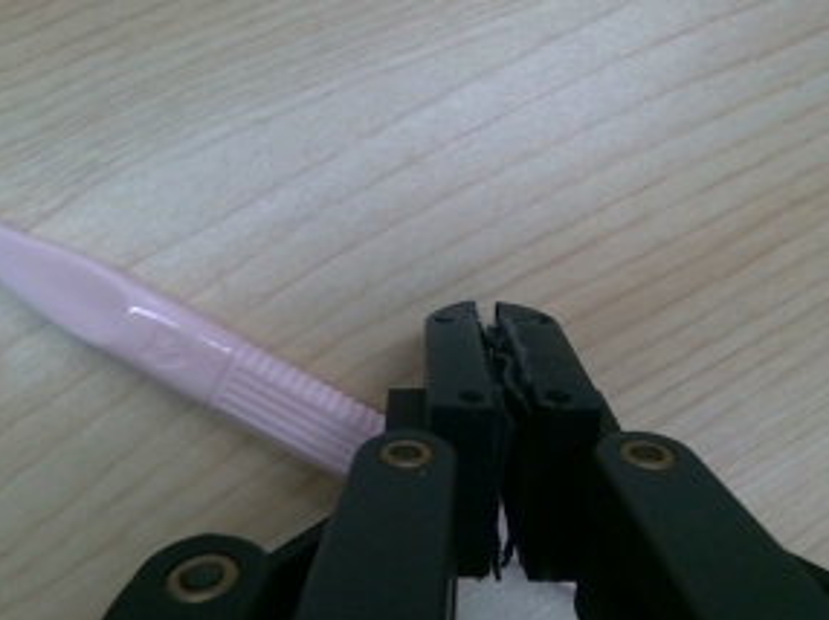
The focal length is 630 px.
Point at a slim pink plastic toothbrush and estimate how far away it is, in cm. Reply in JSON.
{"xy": [105, 308], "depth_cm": 10.0}
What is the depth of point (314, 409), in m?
0.105
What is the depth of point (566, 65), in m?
0.116
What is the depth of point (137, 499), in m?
0.102
